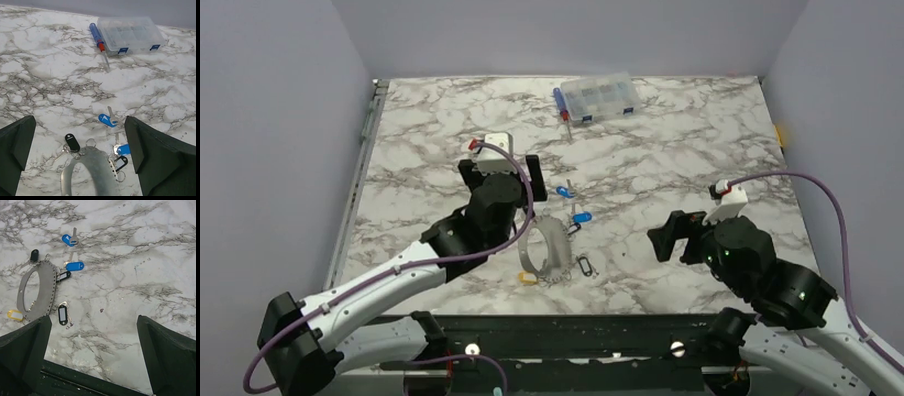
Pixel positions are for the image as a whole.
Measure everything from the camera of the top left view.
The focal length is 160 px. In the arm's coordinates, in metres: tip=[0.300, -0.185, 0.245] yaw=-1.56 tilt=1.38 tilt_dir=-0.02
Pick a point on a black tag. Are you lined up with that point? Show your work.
Black tag: at (72, 142)
Going straight down, the gripper lands at: (64, 158)
Offset right in the picture ≈ 0.014 m
Offset up in the picture ≈ 0.034 m
Picture right, in the arm's axes = (cos(yaw), sin(yaw)) = (cos(-1.56), sin(-1.56)) = (0.011, -1.000)
Picture up, in the arm's axes = (-sin(yaw), cos(yaw)) = (1.000, 0.011)
Move = offset right × picture right + offset up × picture up = 0.014 × (0.011, -1.000) + 0.034 × (1.000, 0.011) = (0.034, -0.014) m
Target = tip + move = (0.300, -0.185) + (0.034, -0.014) = (0.334, -0.199) m
Length of the move = √(0.034² + (-0.014)²) = 0.037 m
Lined up (within 0.02 m)? 0.037 ≥ 0.02, so no
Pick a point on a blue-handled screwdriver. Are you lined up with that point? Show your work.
Blue-handled screwdriver: at (97, 35)
Going straight down, the gripper lands at: (64, 158)
Offset right in the picture ≈ 0.076 m
Offset up in the picture ≈ 0.371 m
Picture right, in the arm's axes = (cos(yaw), sin(yaw)) = (cos(-1.56), sin(-1.56)) = (0.011, -1.000)
Picture up, in the arm's axes = (-sin(yaw), cos(yaw)) = (1.000, 0.011)
Move = offset right × picture right + offset up × picture up = 0.076 × (0.011, -1.000) + 0.371 × (1.000, 0.011) = (0.372, -0.072) m
Target = tip + move = (0.300, -0.185) + (0.372, -0.072) = (0.672, -0.257) m
Length of the move = √(0.372² + (-0.072)²) = 0.379 m
Lined up (within 0.02 m)? 0.379 ≥ 0.02, so no
